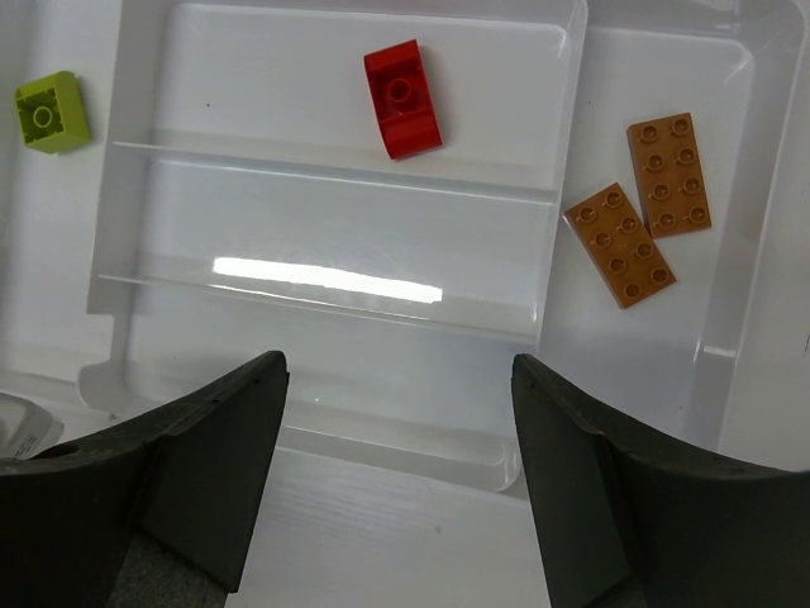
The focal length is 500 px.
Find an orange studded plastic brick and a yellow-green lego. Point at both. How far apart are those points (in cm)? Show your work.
Orange studded plastic brick: at (605, 222), depth: about 27.1 cm
Yellow-green lego: at (52, 114), depth: about 31.2 cm
Offset in the image plane: about 34.3 cm
Depth offset = 31.2 - 27.1 = 4.1 cm
Total distance = sqrt(offset in the image plane^2 + depth offset^2) = sqrt(34.3^2 + 4.1^2) = 34.5 cm
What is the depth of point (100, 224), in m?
0.29
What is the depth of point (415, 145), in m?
0.28
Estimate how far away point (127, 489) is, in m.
0.07
